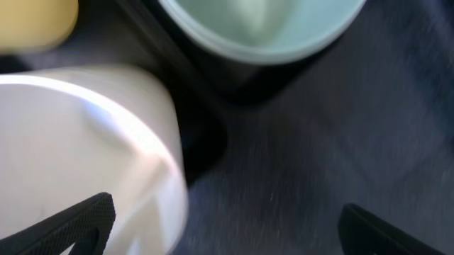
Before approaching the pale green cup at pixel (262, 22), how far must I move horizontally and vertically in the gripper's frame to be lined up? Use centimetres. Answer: right: 2.2cm / up: 6.7cm
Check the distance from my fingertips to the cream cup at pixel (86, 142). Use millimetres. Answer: 104mm
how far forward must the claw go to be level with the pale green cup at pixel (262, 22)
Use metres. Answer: 0.098m
